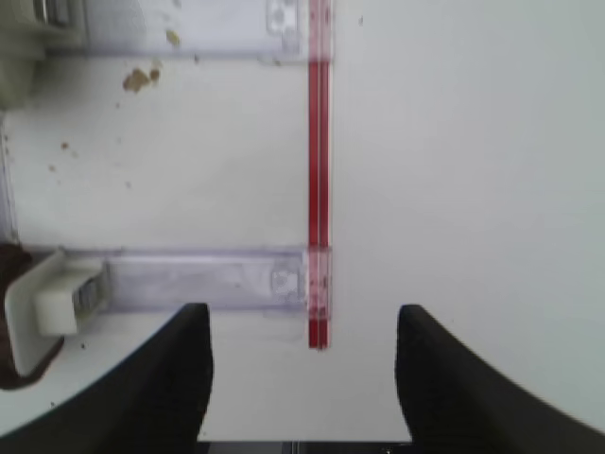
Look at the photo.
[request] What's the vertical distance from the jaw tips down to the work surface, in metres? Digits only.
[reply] 0.124
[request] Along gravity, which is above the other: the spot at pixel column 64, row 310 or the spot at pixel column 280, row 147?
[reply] spot at pixel column 64, row 310
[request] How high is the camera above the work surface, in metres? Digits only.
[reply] 0.234
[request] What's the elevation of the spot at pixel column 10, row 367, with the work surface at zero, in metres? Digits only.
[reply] 0.059
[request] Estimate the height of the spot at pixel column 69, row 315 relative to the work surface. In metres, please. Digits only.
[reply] 0.042
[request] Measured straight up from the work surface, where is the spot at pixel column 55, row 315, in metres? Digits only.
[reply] 0.043
